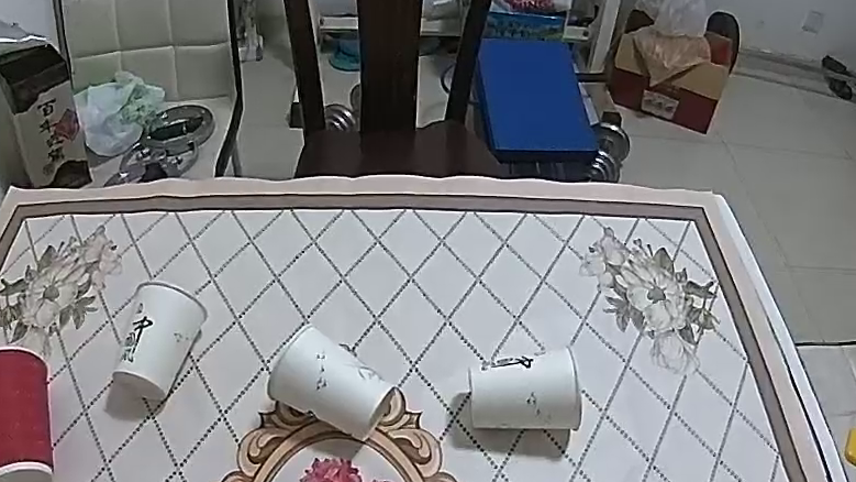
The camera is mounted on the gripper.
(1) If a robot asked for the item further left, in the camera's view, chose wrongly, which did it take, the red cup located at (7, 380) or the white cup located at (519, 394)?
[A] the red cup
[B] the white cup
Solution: [B] the white cup
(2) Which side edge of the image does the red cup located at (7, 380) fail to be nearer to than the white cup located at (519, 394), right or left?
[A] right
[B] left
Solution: [A] right
